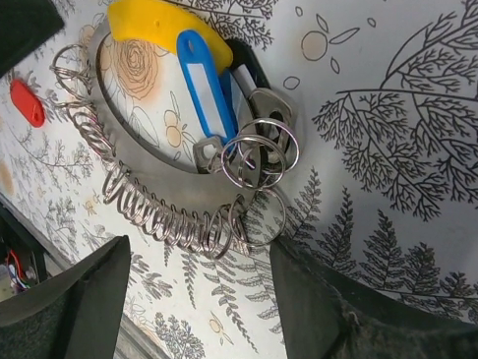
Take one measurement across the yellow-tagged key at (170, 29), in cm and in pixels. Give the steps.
True size ≈ 1.6 cm
Edge pixels: (165, 48), (178, 7)
Apparent size = √((178 − 165)² + (48 − 7)²) = 43 px
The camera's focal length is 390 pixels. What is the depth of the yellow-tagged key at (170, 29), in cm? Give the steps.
Depth = focal length × true size ÷ apparent size = 390 × 1.6 ÷ 43 = 14.5 cm
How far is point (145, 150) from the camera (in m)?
0.199
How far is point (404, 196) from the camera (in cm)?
11.1
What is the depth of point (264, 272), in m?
0.163
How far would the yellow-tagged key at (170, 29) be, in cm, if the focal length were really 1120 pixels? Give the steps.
Depth = focal length × true size ÷ apparent size = 1120 × 1.6 ÷ 43 = 41.7 cm
